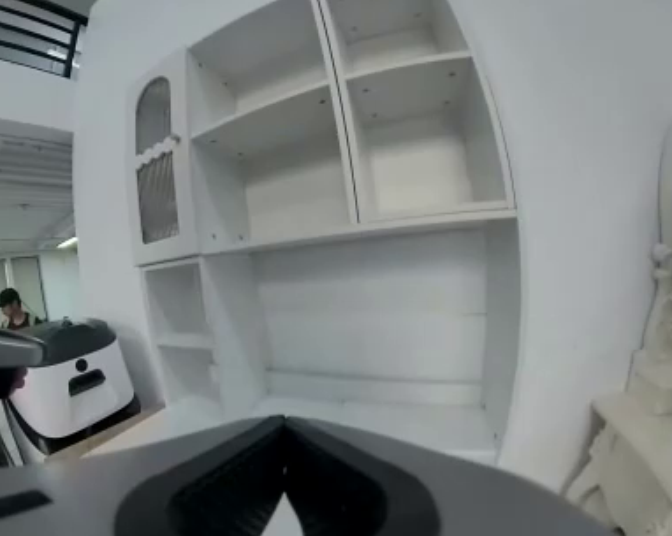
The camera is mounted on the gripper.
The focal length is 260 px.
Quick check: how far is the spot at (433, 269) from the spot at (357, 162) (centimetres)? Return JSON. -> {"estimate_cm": 36.4}
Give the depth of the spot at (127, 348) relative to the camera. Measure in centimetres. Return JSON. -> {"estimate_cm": 111.2}
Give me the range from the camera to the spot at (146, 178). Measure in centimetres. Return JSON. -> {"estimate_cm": 65.8}
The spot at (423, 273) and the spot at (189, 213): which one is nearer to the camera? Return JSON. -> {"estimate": "spot at (189, 213)"}
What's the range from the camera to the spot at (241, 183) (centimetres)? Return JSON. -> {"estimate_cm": 82.0}
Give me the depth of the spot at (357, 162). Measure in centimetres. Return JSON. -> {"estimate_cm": 50.0}
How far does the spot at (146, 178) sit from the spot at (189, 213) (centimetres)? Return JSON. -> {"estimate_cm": 23.5}
